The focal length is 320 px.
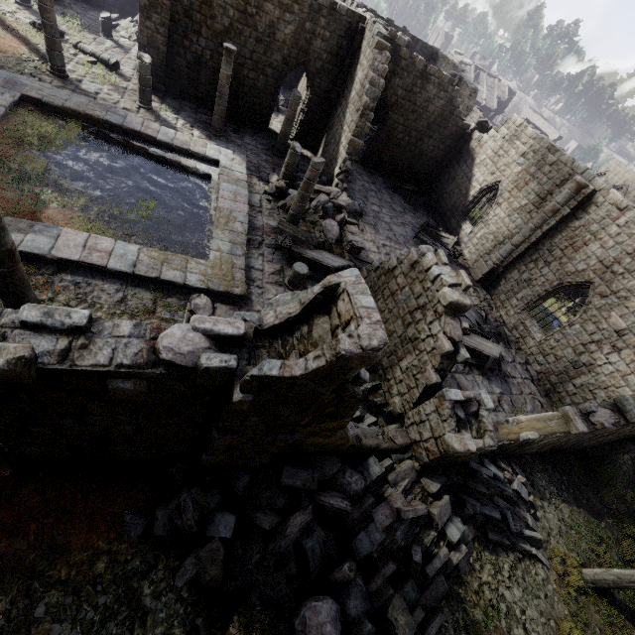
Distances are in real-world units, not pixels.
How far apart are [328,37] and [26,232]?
1720cm

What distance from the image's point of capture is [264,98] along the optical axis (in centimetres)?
1861

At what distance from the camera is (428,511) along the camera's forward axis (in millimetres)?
7832

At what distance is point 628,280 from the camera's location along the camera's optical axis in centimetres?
1280

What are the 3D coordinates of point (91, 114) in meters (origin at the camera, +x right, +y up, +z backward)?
(-9.31, 8.37, -13.10)

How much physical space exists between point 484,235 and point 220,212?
15.7 m

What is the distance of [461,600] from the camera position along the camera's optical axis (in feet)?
24.7

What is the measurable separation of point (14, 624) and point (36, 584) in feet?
1.48

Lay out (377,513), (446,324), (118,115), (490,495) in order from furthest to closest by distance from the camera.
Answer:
(118,115) → (490,495) → (446,324) → (377,513)

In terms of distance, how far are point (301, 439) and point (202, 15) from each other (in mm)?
20081

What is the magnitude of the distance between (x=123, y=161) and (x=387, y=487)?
1534cm

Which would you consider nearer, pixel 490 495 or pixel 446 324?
pixel 446 324

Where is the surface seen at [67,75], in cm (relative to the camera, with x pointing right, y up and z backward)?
(-1141, 1105, -1452)

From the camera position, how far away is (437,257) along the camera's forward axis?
9852mm

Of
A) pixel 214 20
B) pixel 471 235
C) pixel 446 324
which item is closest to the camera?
pixel 446 324

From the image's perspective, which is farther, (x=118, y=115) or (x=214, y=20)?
(x=214, y=20)

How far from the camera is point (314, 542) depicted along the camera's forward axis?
6.37 metres

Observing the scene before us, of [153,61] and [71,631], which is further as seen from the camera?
[153,61]

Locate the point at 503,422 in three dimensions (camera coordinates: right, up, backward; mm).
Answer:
(5946, -3346, -10148)

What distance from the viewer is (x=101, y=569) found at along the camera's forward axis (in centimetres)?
542

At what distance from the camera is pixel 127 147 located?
13.7m

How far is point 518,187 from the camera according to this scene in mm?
17766

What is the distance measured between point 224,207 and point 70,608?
12.0m
